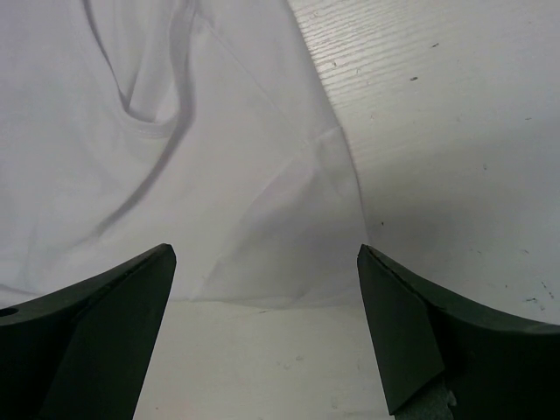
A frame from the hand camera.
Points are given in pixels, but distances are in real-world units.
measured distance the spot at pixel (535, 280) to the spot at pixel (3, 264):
463 mm
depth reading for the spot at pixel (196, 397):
332 mm
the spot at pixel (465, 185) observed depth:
227 mm
